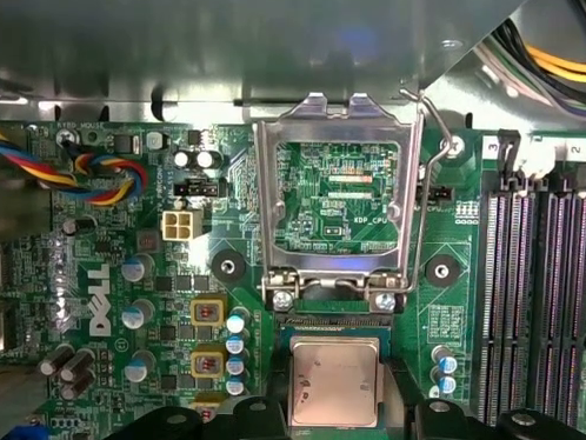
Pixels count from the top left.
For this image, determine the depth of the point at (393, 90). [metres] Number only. 0.137
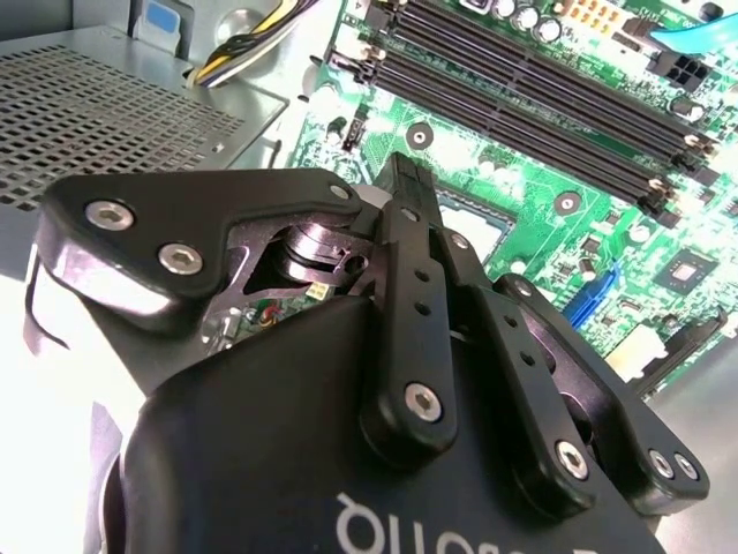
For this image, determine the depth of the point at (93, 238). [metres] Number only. 0.070
